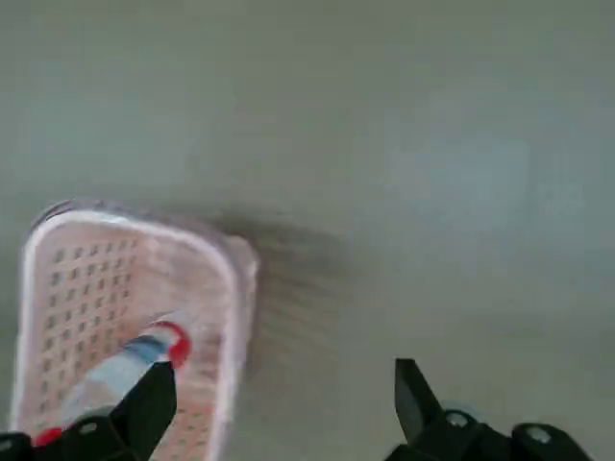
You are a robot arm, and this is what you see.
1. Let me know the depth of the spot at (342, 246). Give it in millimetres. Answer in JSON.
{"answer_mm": 471}
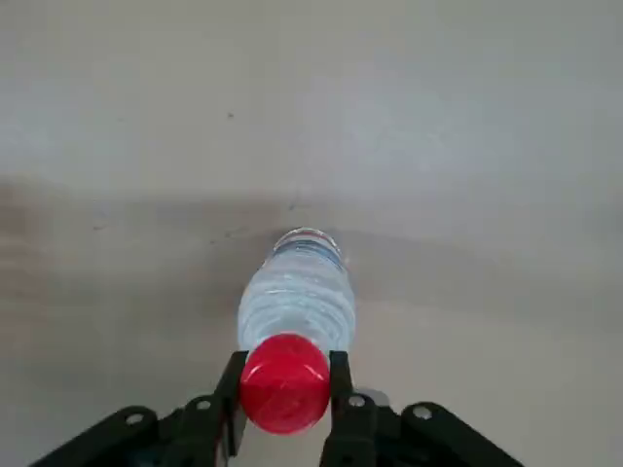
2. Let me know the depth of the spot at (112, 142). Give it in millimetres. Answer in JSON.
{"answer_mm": 355}
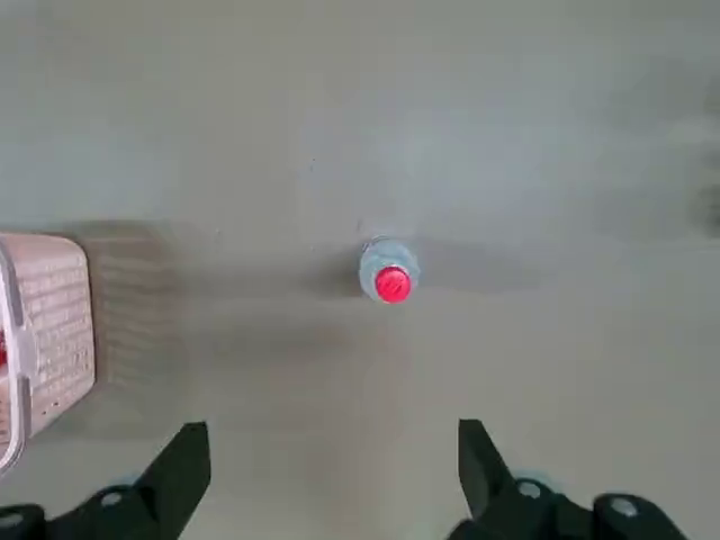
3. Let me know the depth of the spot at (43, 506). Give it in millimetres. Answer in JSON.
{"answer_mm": 670}
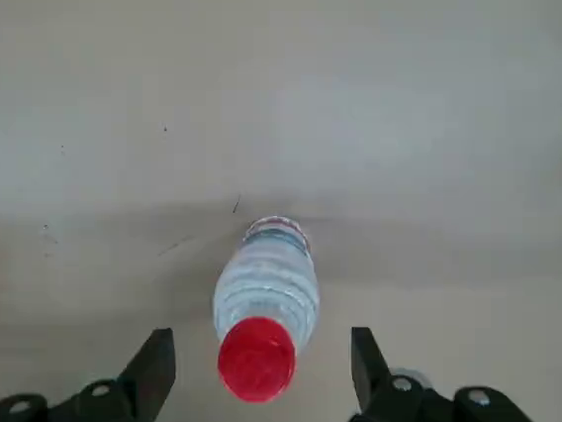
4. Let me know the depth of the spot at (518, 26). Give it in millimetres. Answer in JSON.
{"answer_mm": 342}
